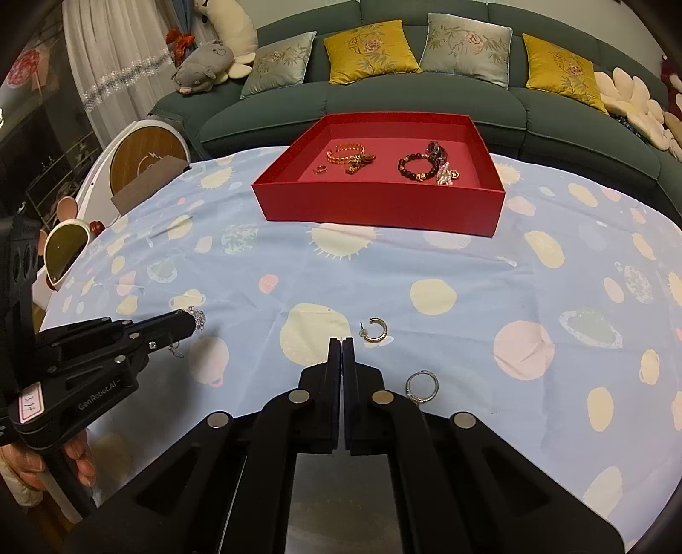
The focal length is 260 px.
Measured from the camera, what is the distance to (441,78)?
0.758m

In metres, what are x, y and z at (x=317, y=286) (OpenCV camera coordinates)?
(-0.019, 0.008, 0.213)

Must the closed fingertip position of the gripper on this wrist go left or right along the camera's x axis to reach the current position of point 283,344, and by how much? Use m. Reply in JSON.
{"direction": "left", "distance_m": 0.043}

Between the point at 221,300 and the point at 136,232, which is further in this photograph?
the point at 136,232

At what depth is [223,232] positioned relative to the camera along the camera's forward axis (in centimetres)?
29.3

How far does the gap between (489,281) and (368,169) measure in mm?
221

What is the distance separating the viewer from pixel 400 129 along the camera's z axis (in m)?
0.371

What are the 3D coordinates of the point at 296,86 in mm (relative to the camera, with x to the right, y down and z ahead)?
(-215, -911, 1004)

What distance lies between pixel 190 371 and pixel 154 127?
1263 mm

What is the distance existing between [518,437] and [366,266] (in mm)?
174

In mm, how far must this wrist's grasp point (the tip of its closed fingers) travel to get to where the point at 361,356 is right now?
44

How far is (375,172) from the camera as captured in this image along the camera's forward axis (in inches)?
12.60

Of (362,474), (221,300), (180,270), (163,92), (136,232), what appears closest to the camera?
(362,474)

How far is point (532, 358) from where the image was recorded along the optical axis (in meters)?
0.138

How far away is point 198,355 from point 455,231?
24.9 centimetres

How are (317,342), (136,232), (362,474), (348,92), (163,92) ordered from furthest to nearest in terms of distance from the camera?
1. (163,92)
2. (348,92)
3. (136,232)
4. (317,342)
5. (362,474)

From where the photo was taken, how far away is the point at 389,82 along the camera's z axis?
791 mm

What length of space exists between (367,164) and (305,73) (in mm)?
1227

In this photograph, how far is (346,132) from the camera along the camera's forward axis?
1.315ft

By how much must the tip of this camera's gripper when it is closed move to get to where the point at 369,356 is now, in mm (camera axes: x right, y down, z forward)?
(17, 16, 37)

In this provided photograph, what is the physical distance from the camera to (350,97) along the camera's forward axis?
2.573ft

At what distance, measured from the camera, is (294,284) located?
0.219 m

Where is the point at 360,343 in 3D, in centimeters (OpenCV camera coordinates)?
(1.3, 4.5, 17.4)

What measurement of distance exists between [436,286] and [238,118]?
117.1 cm

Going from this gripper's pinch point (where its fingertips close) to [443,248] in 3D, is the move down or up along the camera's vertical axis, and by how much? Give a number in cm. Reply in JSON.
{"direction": "up", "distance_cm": 6.1}

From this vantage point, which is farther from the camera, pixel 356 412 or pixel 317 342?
pixel 317 342

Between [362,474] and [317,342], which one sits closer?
[362,474]
